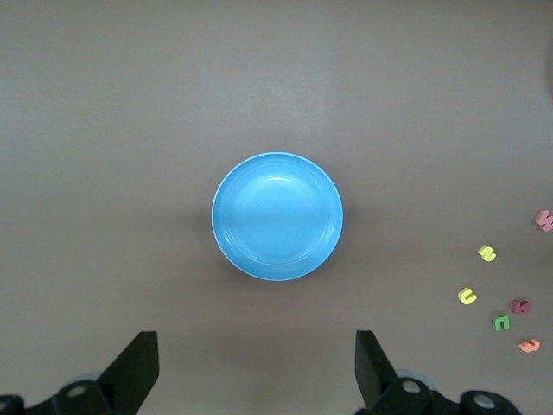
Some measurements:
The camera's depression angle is 80 deg.
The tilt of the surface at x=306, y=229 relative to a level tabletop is 3 deg.
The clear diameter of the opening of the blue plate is 7 in.
